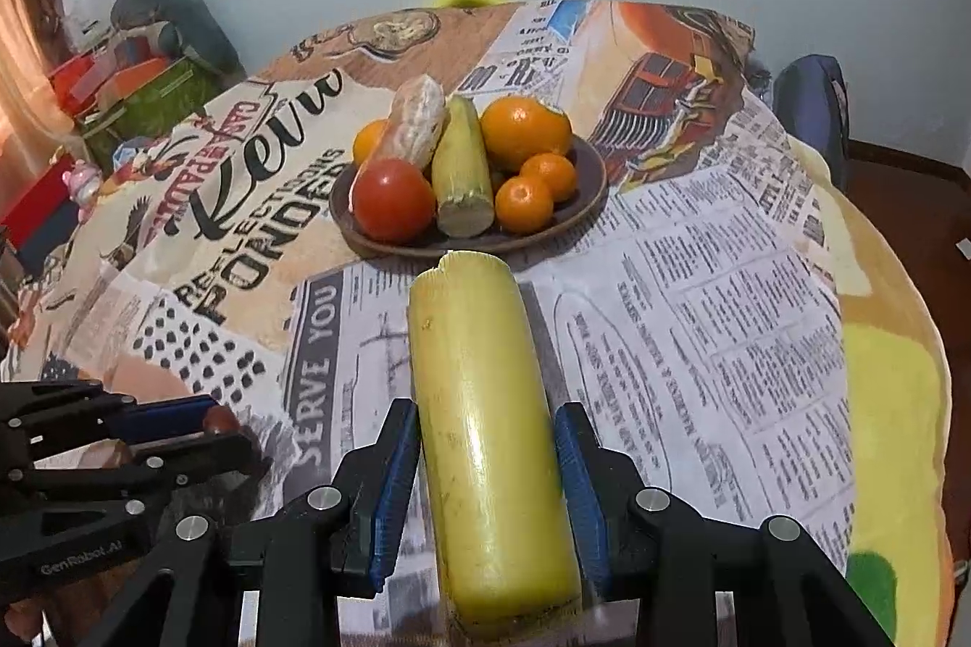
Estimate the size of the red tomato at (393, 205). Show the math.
Real span: about 4.8 cm
Edge pixels: (393, 159), (393, 243)
Apparent span = 243 - 159 = 84 px
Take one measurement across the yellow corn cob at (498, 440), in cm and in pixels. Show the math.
Real span: about 3.3 cm
Edge pixels: (425, 454), (552, 431)
Apparent span = sqrt((552 - 425)^2 + (454 - 431)^2) = 129 px
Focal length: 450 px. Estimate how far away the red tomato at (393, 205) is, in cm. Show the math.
Distance = focal length * real span / apparent span = 450 * 4.8 / 84 = 25.7 cm
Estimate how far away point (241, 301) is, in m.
0.271
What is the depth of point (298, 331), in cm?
24.7
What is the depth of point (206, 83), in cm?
129.6
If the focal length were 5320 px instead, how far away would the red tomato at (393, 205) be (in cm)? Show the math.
Distance = focal length * real span / apparent span = 5320 * 4.8 / 84 = 304.0 cm
